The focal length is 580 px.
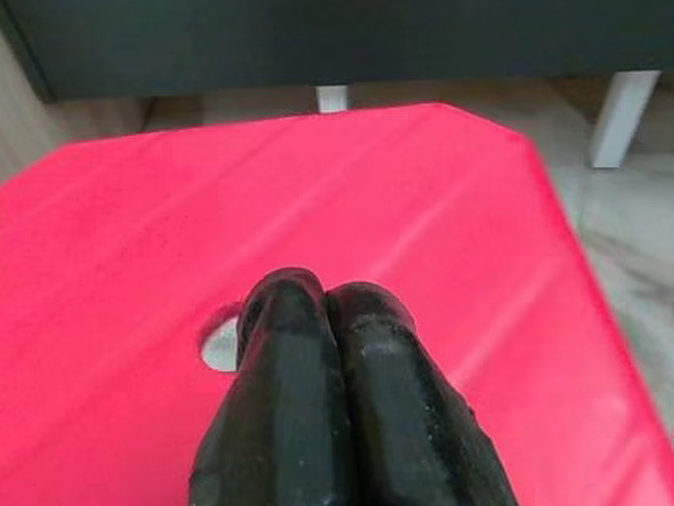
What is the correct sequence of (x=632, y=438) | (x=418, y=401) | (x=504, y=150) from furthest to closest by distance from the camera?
(x=504, y=150) → (x=632, y=438) → (x=418, y=401)

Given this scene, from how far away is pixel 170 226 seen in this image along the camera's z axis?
0.242m

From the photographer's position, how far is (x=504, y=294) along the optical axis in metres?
0.195

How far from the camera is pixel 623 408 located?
16.1 cm

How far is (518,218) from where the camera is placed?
8.71 inches

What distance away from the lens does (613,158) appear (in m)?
0.882

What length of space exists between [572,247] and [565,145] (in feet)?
2.579

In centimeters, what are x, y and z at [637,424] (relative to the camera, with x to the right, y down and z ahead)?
(8.1, 4.7, 15.8)

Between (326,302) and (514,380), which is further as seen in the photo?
(514,380)

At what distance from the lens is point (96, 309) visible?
0.698 ft

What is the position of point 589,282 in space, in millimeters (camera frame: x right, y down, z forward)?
(84, 10, 196)

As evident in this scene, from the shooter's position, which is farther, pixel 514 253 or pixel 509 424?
pixel 514 253

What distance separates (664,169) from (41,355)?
922 mm

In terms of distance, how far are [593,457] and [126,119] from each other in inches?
36.93

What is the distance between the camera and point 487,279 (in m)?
0.201

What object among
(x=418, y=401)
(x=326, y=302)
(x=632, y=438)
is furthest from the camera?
(x=632, y=438)

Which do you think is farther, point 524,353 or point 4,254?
point 4,254

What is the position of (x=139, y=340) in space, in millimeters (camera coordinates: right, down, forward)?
(-71, 31, 198)

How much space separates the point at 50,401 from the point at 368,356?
0.158 metres

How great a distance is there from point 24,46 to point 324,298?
72.9 cm

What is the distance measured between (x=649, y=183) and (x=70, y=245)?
0.858 metres

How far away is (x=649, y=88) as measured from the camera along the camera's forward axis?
790 millimetres

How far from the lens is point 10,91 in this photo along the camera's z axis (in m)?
0.669
